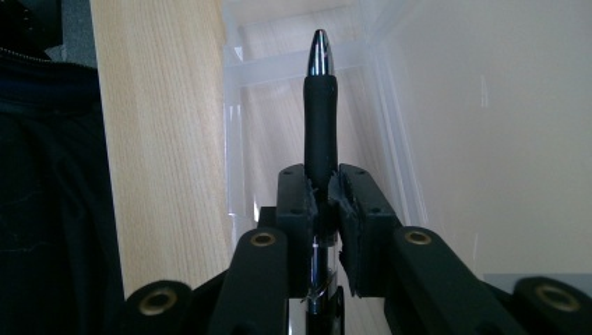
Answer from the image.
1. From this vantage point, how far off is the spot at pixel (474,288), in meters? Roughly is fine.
0.05 meters.
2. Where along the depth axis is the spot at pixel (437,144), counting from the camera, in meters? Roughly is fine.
0.14 meters.
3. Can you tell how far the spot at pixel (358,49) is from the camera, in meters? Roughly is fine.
0.16 meters.
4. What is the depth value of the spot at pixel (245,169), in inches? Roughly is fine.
6 inches.
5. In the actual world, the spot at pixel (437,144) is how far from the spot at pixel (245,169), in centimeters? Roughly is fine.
9 centimeters.
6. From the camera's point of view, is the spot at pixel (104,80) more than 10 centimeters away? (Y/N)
Y.
